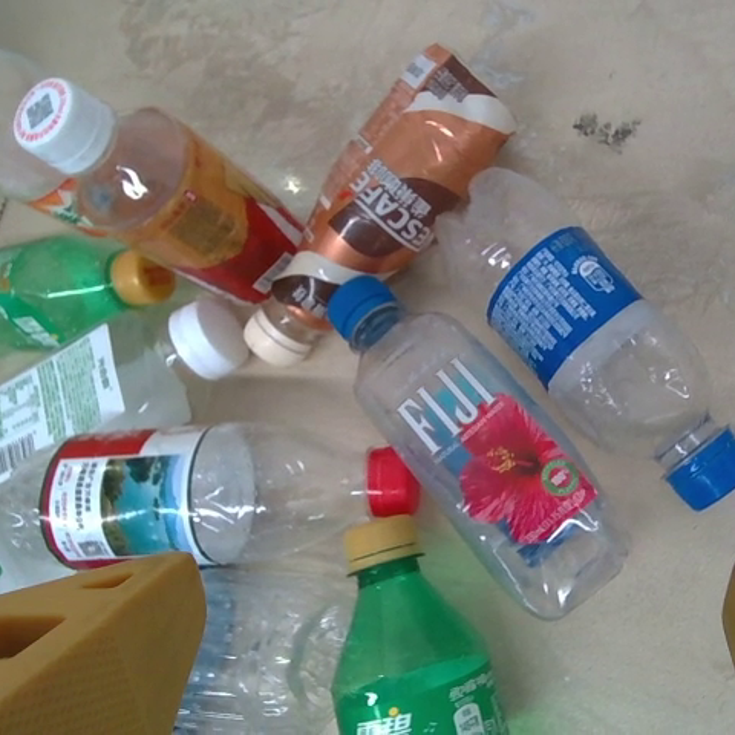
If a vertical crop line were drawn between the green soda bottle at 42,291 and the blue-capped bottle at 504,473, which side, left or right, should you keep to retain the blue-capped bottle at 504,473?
right

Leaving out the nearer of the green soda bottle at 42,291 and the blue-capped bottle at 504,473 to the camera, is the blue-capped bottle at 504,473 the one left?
no

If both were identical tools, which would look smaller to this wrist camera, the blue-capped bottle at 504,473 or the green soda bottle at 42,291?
the green soda bottle

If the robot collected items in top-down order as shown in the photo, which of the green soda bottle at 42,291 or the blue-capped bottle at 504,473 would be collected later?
the blue-capped bottle

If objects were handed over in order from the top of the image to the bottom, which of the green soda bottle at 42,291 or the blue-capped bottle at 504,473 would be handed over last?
the blue-capped bottle

